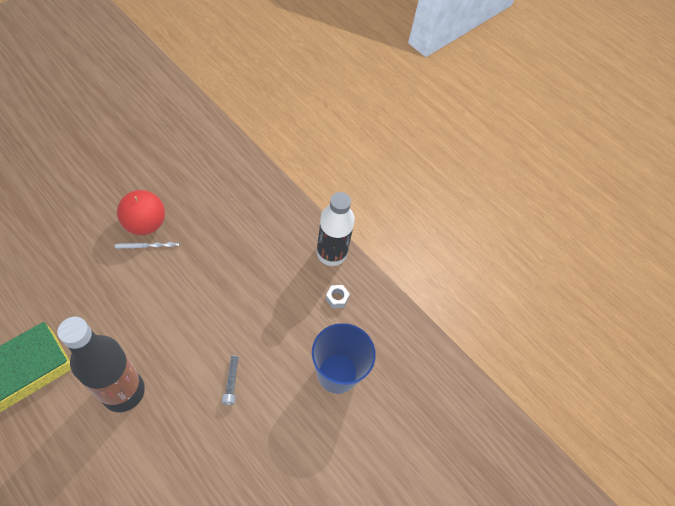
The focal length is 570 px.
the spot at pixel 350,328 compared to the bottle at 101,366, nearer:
bottle at 101,366
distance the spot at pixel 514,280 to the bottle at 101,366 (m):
1.437
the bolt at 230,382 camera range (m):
0.814
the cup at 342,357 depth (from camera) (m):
0.859
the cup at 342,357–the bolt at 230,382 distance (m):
0.169
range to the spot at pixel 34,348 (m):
0.790
